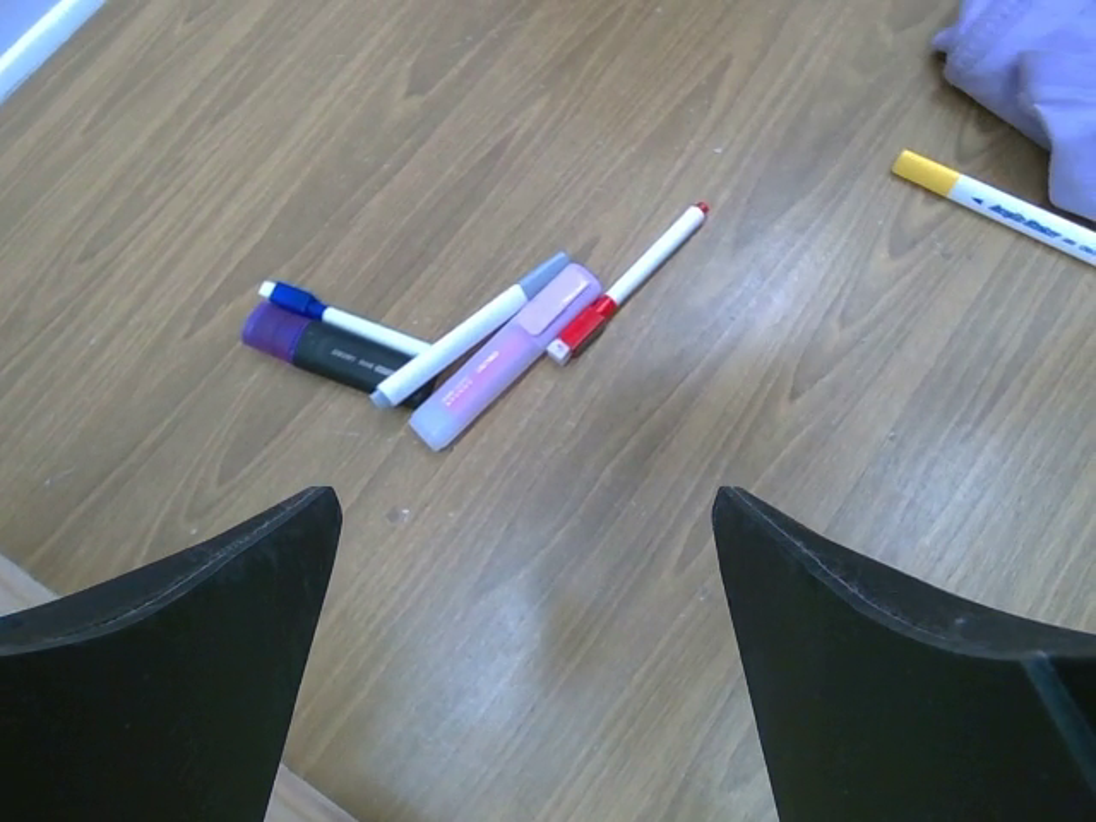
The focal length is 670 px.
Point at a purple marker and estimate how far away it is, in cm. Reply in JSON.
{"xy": [519, 343], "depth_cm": 33.2}
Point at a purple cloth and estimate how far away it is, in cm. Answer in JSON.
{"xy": [1021, 55], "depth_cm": 31.5}
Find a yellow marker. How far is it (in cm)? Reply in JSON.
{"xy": [1006, 209], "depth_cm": 32.4}
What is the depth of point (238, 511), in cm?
34.4
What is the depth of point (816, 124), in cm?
35.9
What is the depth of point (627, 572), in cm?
31.1
